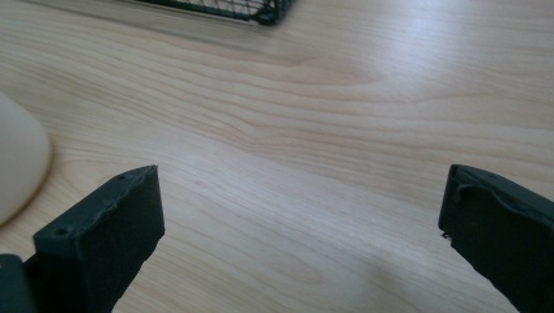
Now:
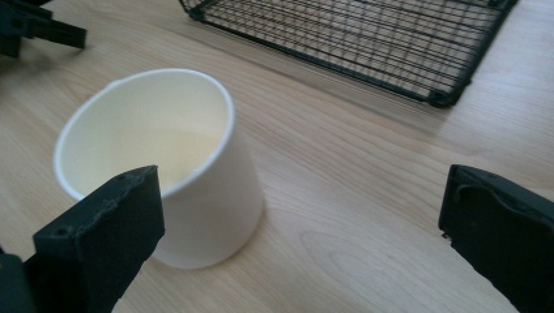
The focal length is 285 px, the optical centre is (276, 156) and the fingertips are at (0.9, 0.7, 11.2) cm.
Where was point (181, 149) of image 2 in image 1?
out of view
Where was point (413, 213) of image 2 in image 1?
[228, 133]
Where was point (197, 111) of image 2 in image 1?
out of view
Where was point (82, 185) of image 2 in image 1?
out of view
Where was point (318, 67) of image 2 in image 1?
[144, 5]
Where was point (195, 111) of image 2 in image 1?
out of view
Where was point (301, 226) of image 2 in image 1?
[100, 172]
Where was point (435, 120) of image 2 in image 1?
[262, 38]
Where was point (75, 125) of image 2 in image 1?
out of view
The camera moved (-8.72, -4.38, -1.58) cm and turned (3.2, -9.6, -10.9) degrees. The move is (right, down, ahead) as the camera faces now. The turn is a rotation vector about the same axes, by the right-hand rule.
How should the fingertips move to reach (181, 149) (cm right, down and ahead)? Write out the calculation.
Same point in image 1: out of view, so can't triangulate
Estimated depth ≈ 19.4 cm
Right of the camera = (x − centre x) × depth ÷ focal length = (181 − 276) × 19.4 ÷ 285 = -6.5 cm
Down from the camera = (y − centre y) × depth ÷ focal length = (149 − 156) × 19.4 ÷ 285 = -0.5 cm
Offset = (right, down, depth) − fingertips = (-6.5, -0.5, 19.4) − (0.9, 0.7, 11.2) = (-7.4, -1.2, 8.2) cm
Would the fingertips close on that exact spot? no
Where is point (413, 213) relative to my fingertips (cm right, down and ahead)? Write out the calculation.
Same point in image 1: (228, 133)
Lens distortion: small
Corrected for the turn = (228, 133) rotated by (-3.2, 9.6, 10.9) degrees = (280, 145)
Disparity in x = 280 − 413 = -133 px
Pixels from centre = 280 − 276 = 4 px
Depth = (focal length × move right − pixels from centre × move ahead) ÷ disparity = (285 × (-8.72) − 4 × (-1.58)) ÷ (-133) = (-2485.2 − (-6.32)) ÷ (-133) = -2478.88 ÷ (-133) = 18.6 cm
Right of the camera = (x − centre x) × depth ÷ focal length = (413 − 276) × 18.6 ÷ 285 = 8.9 cm
Down from the camera = (y − centre y) × depth ÷ focal length = (213 − 156) × 18.6 ÷ 285 = 3.7 cm
Offset = (right, down, depth) − fingertips = (8.9, 3.7, 18.6) − (0.9, 0.7, 11.2) = (8.0, 3.0, 7.4) cm
Would the fingertips close on that exact spot? no
